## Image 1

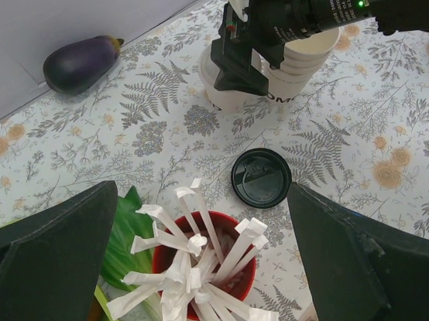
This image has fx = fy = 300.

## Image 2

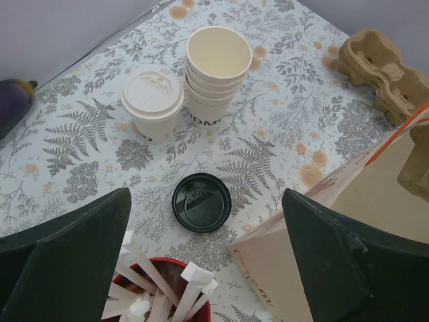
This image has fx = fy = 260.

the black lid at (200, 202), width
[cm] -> 9.2
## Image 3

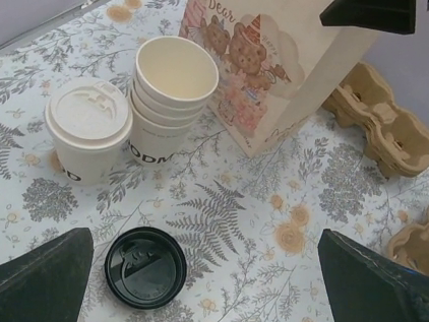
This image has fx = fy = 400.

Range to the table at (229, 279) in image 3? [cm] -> 49.7
